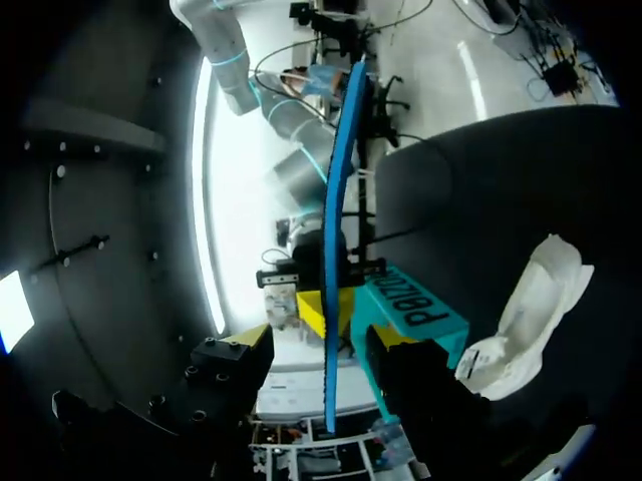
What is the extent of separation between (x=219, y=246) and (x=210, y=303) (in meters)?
0.923

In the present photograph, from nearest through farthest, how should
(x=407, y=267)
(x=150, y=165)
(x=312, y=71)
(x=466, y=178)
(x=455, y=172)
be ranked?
(x=466, y=178) < (x=455, y=172) < (x=407, y=267) < (x=312, y=71) < (x=150, y=165)

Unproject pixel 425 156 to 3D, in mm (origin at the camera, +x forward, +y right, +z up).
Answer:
(469, 272, 232)

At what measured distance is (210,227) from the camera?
9.883 ft

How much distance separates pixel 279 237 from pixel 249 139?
1.541 meters

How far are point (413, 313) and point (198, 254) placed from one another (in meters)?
3.044

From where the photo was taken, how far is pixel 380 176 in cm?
78.8

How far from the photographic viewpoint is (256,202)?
9.749 ft

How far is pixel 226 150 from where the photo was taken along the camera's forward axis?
8.936 ft

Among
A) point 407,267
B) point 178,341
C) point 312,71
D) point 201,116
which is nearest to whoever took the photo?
point 407,267

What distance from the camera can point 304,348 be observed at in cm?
341.5

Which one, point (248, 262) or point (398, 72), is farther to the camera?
point (248, 262)

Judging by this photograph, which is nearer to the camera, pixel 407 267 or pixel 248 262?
pixel 407 267

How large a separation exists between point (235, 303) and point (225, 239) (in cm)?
113.2

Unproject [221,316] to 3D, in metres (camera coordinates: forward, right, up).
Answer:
(3.212, -1.718, -1.208)

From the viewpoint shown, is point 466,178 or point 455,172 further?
point 455,172

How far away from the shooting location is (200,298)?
9.810ft

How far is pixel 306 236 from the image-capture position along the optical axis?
0.303 metres

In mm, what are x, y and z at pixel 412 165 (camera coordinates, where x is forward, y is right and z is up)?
(543, 265, 232)

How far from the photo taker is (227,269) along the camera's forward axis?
126.38 inches

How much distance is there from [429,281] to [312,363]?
315.8 centimetres

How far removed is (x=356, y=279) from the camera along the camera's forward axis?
22.1 centimetres

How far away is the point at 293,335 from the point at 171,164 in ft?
11.438
